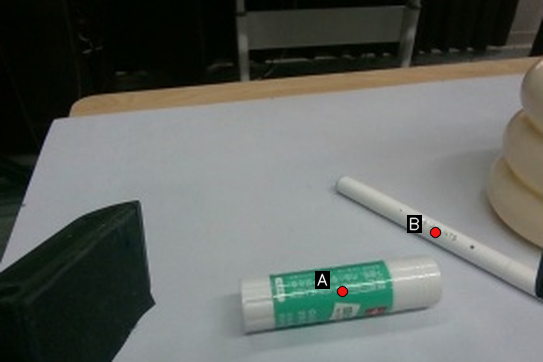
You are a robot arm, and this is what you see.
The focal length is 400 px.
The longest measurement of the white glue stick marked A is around 3.8 inches.
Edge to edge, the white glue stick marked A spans 1.0 inches.
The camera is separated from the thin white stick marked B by 9.4 inches.
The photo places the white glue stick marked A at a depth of 7.3 inches.
